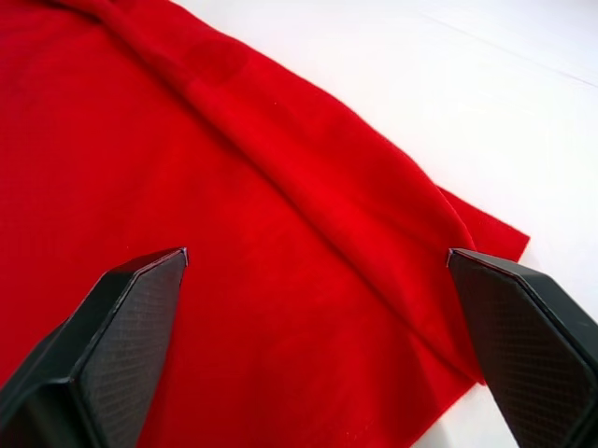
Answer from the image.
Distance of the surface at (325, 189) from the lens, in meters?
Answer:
Approximately 0.142 m.
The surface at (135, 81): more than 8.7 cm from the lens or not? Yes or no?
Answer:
Yes
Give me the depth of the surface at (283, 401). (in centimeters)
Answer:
The camera is 9.7 cm from the surface at (283, 401).
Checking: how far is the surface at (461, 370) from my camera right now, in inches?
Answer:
3.9 in from the camera.
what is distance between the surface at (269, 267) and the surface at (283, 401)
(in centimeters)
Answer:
They're about 4.2 cm apart.
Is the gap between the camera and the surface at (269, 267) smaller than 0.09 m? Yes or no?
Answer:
No
